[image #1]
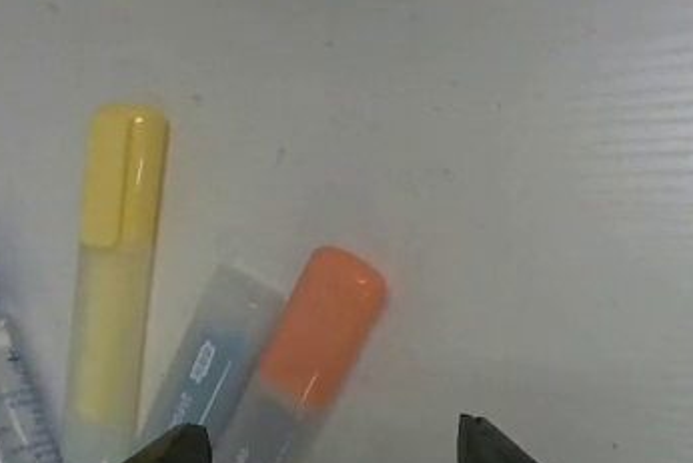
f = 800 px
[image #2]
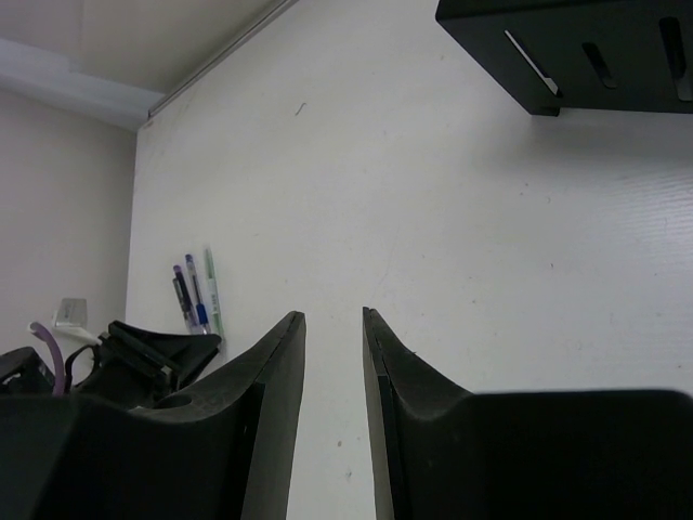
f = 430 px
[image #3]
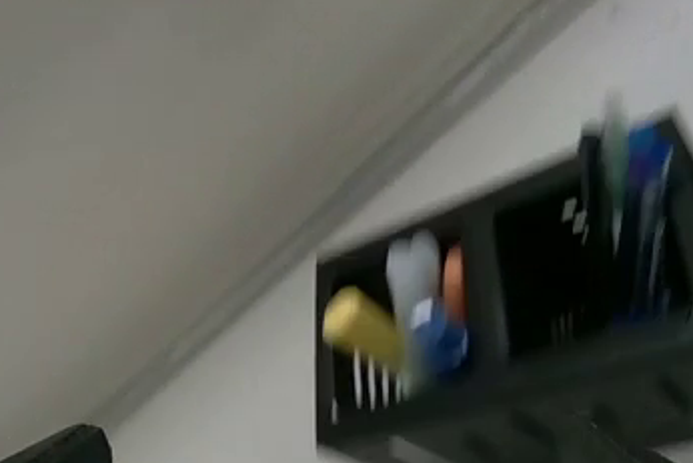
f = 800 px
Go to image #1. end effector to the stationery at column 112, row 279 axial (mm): 90
